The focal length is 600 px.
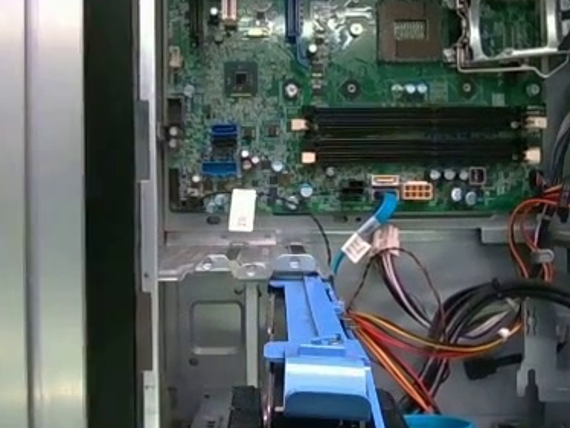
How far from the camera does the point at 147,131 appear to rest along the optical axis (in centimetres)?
23.8

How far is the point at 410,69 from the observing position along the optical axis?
39.2cm

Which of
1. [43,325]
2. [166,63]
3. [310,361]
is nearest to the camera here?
[310,361]

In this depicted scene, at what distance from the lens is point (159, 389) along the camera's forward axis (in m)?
0.250

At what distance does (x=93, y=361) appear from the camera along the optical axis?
0.237m

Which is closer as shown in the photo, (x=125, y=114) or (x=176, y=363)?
(x=125, y=114)

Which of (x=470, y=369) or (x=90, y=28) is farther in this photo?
(x=470, y=369)

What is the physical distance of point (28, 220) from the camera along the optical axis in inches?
16.08

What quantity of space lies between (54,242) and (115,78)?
0.212 meters

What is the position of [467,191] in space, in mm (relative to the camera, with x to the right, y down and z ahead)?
(119, -15, 395)

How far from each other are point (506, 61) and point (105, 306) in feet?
0.963

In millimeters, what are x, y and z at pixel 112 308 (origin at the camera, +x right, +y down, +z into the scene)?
(-68, 37, 237)

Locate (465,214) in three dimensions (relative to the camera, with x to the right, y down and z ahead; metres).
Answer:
(0.120, 0.000, 0.403)

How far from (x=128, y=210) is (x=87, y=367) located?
0.209 feet

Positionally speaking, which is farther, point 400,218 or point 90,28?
point 400,218

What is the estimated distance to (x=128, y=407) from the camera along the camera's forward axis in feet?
0.782

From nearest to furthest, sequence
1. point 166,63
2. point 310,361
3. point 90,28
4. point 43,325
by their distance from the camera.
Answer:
point 310,361 → point 90,28 → point 166,63 → point 43,325

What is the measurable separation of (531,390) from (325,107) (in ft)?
0.696

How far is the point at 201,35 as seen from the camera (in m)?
0.383

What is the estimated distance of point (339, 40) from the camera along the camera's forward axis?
1.280 feet

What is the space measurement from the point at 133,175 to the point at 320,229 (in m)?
0.185

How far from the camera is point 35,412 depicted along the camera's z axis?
0.415 meters

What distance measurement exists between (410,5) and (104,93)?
23.5cm
